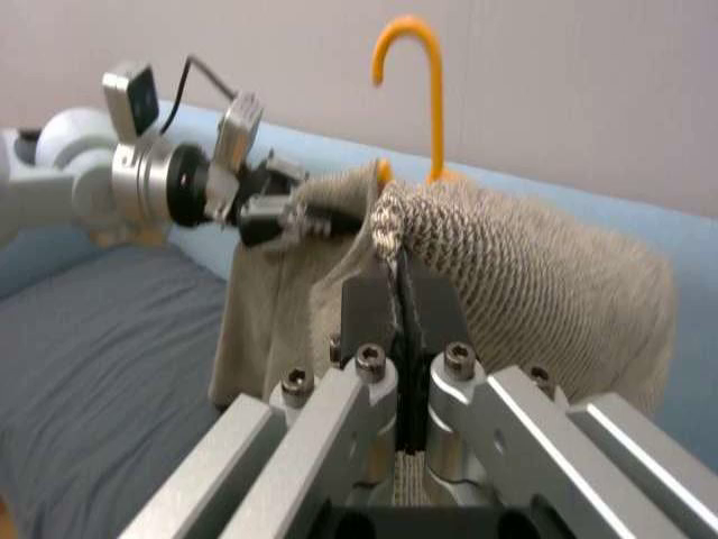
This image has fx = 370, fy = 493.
**Depth of the spot at pixel column 682, row 427 from the viewer? Roughly is fine. Spell it out.**
twenty inches

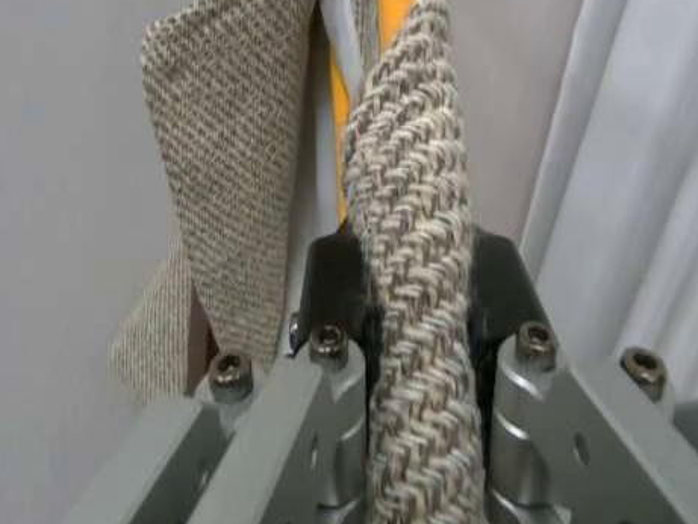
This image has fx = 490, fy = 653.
**Depth of the spot at pixel column 206, row 143 from the viewer? Roughly is fine. Spell it out.**
six inches

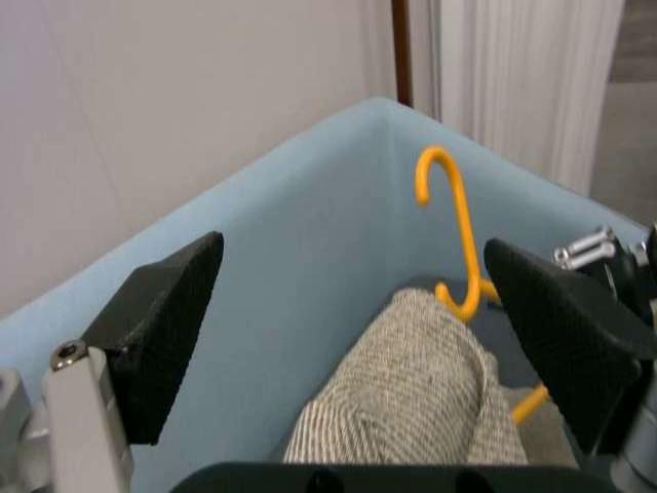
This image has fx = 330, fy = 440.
**Depth of the spot at pixel column 272, row 333 from the viewer? Roughly is fine. Spell it out.**
twenty-five inches

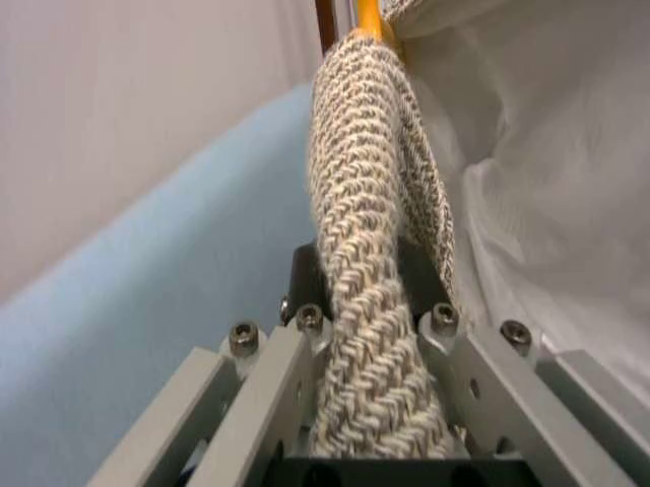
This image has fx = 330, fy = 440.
**Depth of the spot at pixel column 143, row 397 from the viewer? Roughly is fine. Spell it out.**
fifteen inches

